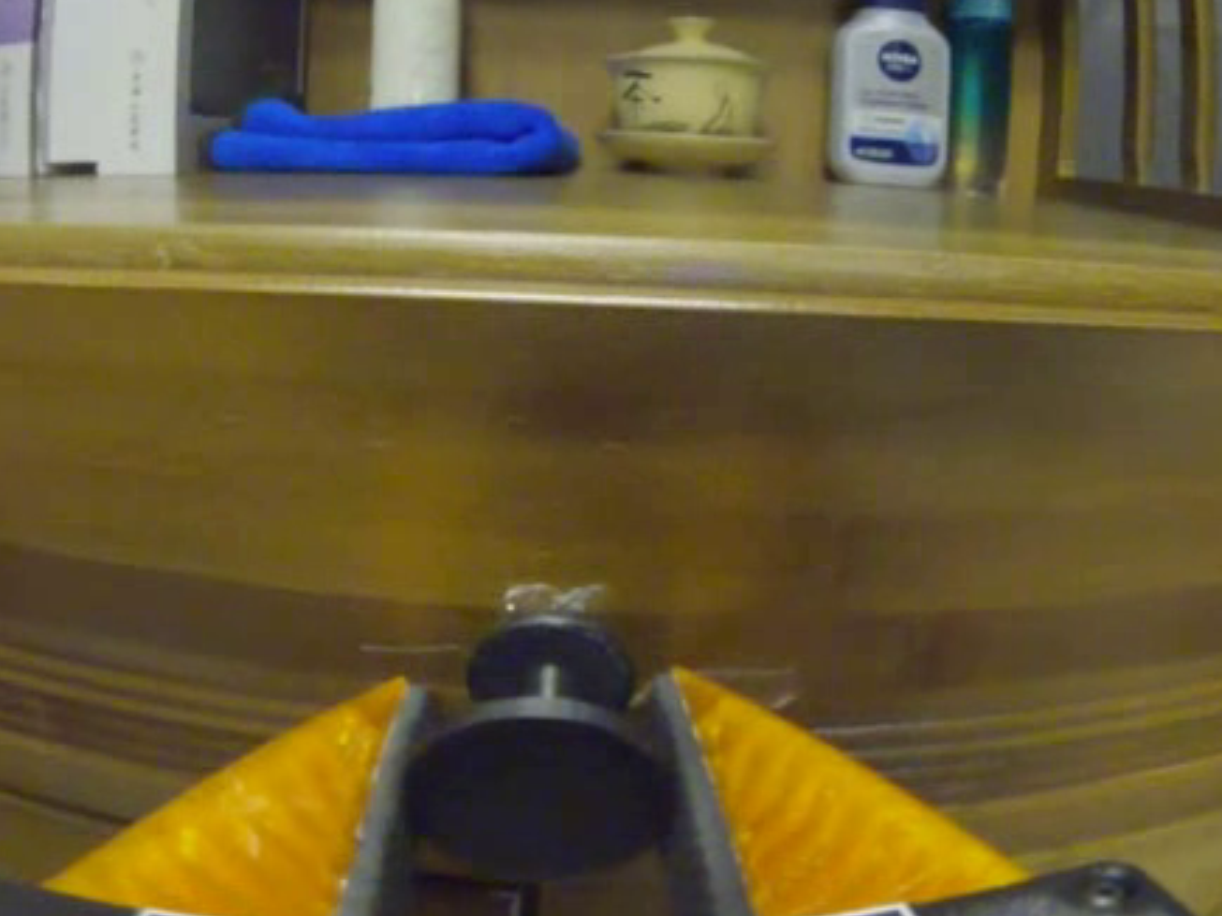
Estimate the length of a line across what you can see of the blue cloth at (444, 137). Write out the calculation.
True size ≈ 14.1 cm
Endpoints: (217, 134), (574, 139)
Size in pixels = √((574 − 217)² + (139 − 134)²) = 357 px
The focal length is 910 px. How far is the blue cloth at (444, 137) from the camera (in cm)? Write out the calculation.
Distance = focal length × true size ÷ size in pixels = 910 × 14.1 ÷ 357 = 35.9 cm
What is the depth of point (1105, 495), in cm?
13.0
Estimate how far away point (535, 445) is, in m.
0.133
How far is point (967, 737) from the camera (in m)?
0.142
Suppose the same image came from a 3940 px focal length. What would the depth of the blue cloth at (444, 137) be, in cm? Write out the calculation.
Distance = focal length × true size ÷ size in pixels = 3940 × 14.1 ÷ 357 = 155.6 cm
